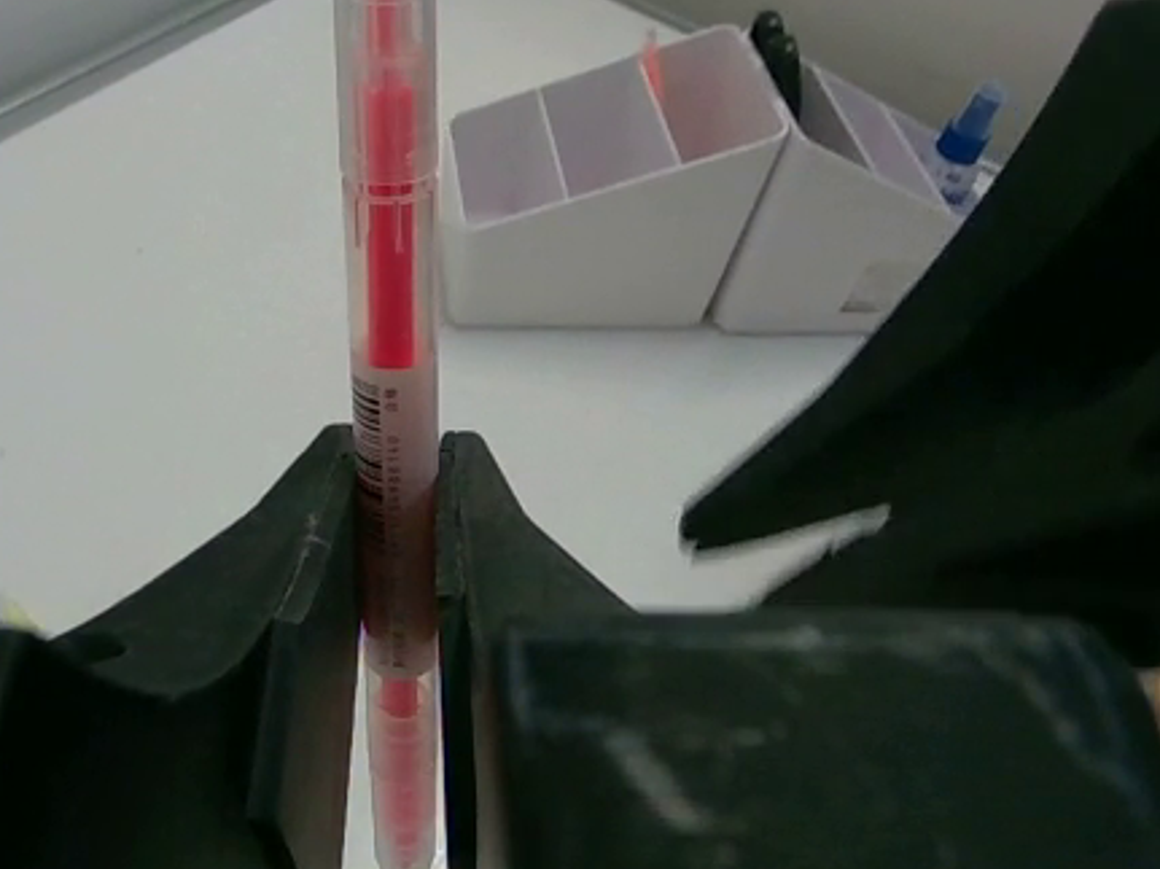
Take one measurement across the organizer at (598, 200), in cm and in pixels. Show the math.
Real size: about 13.8 cm
Edge pixels: (616, 63), (616, 326)
Size in pixels = 326 - 63 = 263 px
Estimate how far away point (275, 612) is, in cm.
8.4
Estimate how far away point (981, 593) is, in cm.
16.5
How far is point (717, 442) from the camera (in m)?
0.522
